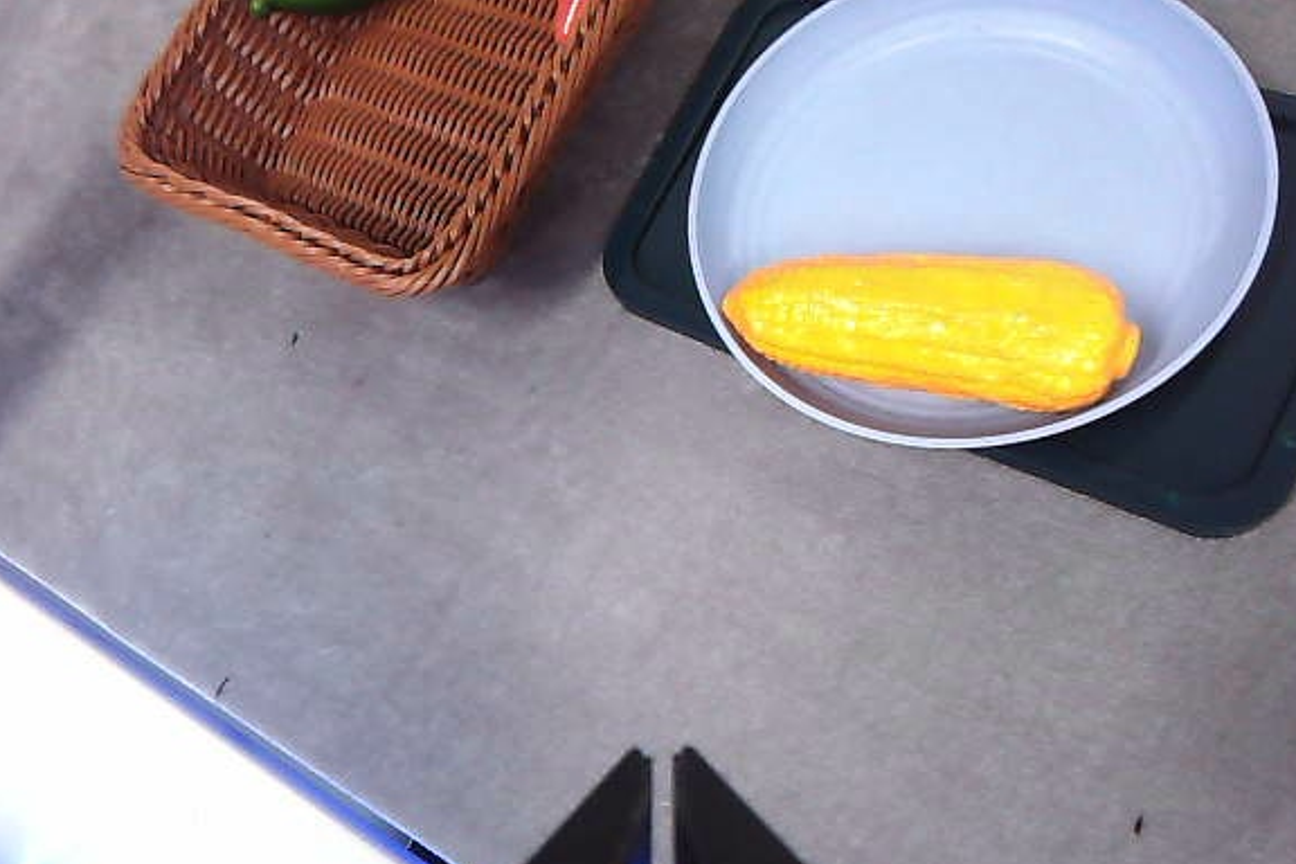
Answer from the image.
The width across the orange-yellow corn at pixel (932, 327) works out to 45 millimeters.
The light-blue plate at pixel (977, 109) is at a depth of 396 millimeters.
Of the flat black tray at pixel (1247, 428) and the dark-brown wicker basket at pixel (367, 154), nearest the camera position is the flat black tray.
The real-world length of the orange-yellow corn at pixel (932, 327) comes to approximately 140 millimeters.
The distance from the camera to the orange-yellow corn at pixel (932, 327) is 330 millimeters.
